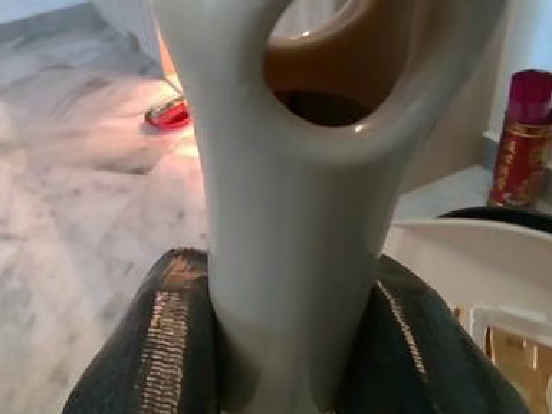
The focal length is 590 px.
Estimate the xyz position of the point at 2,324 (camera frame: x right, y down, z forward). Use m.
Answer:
(-0.554, 0.237, 1.139)

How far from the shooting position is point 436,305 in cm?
8.0

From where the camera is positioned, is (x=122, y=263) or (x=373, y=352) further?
(x=122, y=263)

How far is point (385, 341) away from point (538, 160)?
1285 mm

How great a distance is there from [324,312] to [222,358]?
0.053 feet

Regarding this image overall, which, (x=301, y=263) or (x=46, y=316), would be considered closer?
(x=301, y=263)

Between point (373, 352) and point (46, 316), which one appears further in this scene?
point (46, 316)

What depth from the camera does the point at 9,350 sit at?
108.0cm

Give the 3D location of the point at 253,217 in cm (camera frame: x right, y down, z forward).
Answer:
(-0.2, 0.1, 6.2)

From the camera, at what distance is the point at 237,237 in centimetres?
6.5

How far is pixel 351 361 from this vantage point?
8.1cm

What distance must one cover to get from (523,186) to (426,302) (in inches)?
50.95

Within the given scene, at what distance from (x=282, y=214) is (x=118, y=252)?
1301 mm

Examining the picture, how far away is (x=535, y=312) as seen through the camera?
62.4 cm

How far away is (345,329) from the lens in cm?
7.3

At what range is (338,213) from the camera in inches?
2.43

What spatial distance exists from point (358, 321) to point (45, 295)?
124.4 cm

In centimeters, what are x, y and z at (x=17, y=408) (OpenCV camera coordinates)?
(-44.7, 35.1, 97.1)

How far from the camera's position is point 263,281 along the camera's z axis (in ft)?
0.217

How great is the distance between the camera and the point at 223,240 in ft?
0.219
